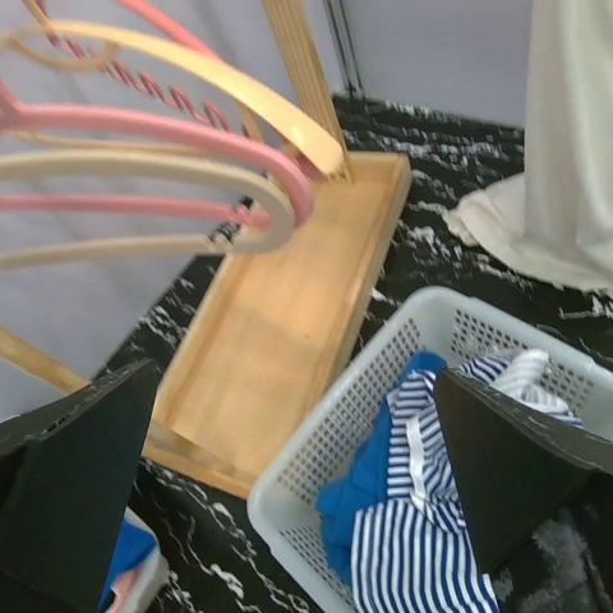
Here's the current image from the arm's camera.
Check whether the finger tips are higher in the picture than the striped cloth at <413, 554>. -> Yes.
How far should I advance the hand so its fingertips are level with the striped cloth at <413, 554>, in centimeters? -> 3.3 cm.
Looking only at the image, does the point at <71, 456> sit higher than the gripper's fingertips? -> No.
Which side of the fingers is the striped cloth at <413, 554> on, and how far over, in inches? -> Looks like 3.9 in to the right.
